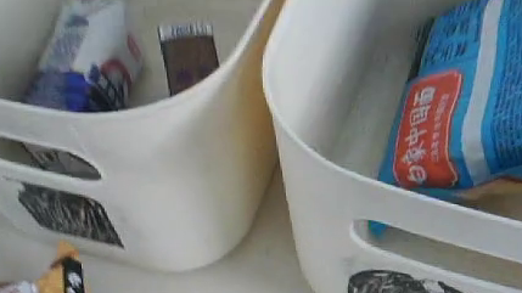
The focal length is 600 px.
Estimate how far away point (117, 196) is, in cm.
26.9
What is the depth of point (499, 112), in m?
0.30
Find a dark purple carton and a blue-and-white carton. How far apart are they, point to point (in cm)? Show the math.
Dark purple carton: at (189, 55), depth ≈ 34.8 cm
Blue-and-white carton: at (88, 52), depth ≈ 36.7 cm
Gap across the image ≈ 6.5 cm
Depth gap = 36.7 − 34.8 = 1.9 cm
Straight-line distance = √(gap across the image² + depth gap²) = √(6.5² + 1.9²) = 6.8 cm
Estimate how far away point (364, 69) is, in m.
0.40
